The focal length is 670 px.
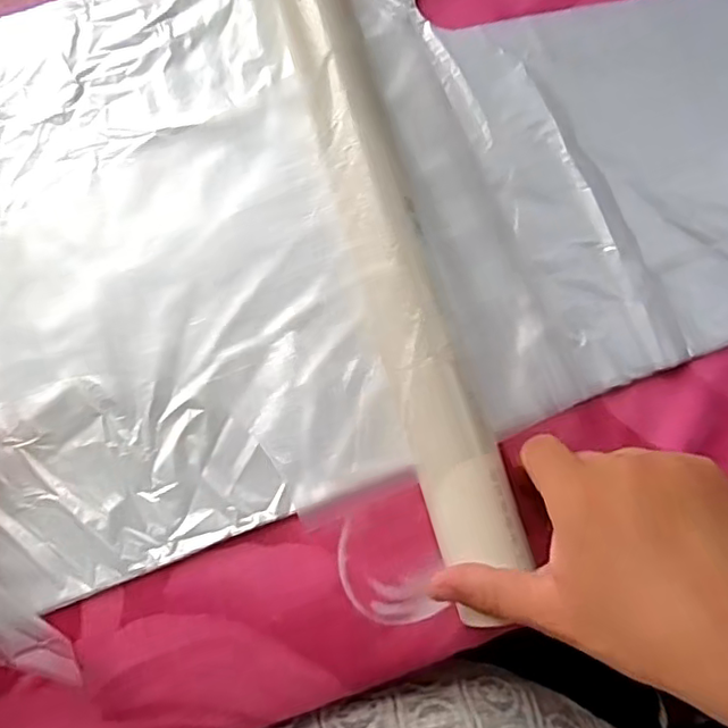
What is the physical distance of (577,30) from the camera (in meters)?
0.37

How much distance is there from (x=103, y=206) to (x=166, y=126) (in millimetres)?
56

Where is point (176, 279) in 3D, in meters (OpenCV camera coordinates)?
(-0.096, -0.043, 0.332)

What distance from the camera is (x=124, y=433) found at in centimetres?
32.5

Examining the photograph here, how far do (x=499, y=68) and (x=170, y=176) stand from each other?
0.627 ft

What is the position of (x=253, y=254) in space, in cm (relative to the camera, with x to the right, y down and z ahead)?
(-5.7, -5.7, 33.7)

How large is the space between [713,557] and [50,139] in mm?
355

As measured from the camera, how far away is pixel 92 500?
319 millimetres

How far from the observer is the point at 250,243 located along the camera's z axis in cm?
33.7

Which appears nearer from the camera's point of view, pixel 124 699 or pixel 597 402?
pixel 124 699

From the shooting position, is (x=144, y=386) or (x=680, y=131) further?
(x=680, y=131)

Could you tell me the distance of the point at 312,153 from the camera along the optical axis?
34.1 cm

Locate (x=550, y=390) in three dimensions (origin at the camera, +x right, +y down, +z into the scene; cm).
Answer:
(8.8, 1.1, 33.2)

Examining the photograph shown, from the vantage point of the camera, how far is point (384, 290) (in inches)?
12.49

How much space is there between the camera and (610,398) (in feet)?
1.17

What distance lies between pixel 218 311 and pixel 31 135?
0.14 m

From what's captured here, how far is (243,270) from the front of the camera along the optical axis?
0.34 m

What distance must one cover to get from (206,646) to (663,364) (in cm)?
26.4

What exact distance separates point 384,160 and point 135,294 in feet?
0.47

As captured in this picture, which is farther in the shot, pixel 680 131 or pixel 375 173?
pixel 680 131

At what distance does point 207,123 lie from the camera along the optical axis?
0.34 metres
